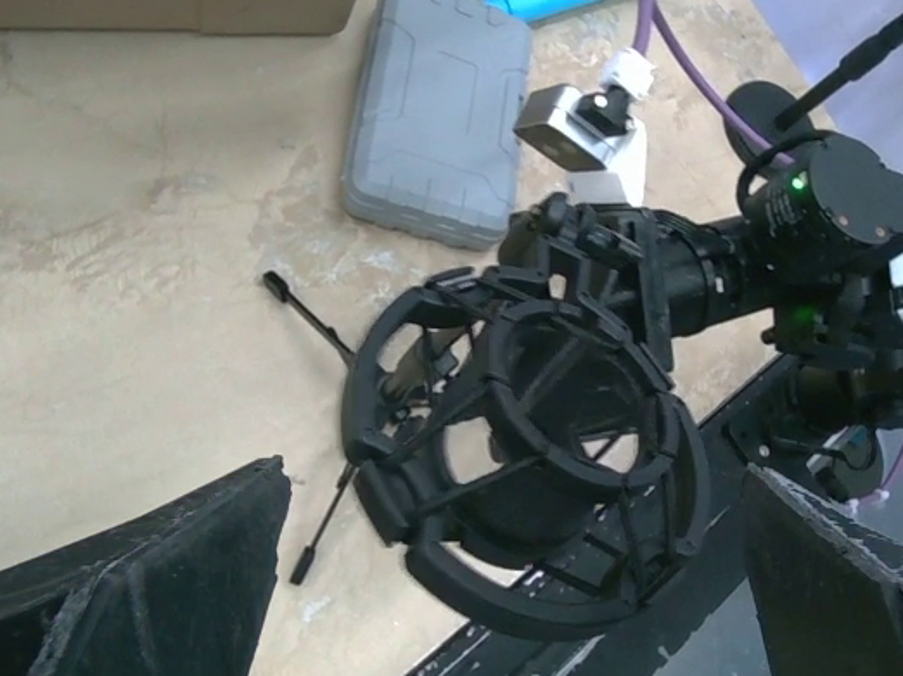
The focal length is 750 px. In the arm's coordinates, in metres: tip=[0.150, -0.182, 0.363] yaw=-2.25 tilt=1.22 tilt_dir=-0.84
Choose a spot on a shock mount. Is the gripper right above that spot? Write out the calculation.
Shock mount: pixel (537, 436)
Spot straight below the gripper: (501, 483)
Offset right in the image ≈ 0.005 m
Offset up in the image ≈ 0.009 m
Image right, in the arm's axes = (cos(yaw), sin(yaw)) = (cos(-2.25), sin(-2.25)) = (-0.628, -0.778)
Image up, in the arm's axes = (-sin(yaw), cos(yaw)) = (0.778, -0.628)
Move = offset right × image right + offset up × image up = 0.005 × (-0.628, -0.778) + 0.009 × (0.778, -0.628) = (0.004, -0.010) m
Goal = tip + move = (0.150, -0.182) + (0.004, -0.010) = (0.154, -0.192) m
Distance to move = √(0.004² + (-0.010)²) = 0.011 m
Lined up (within 0.02 m)? 0.011 < 0.02, so yes
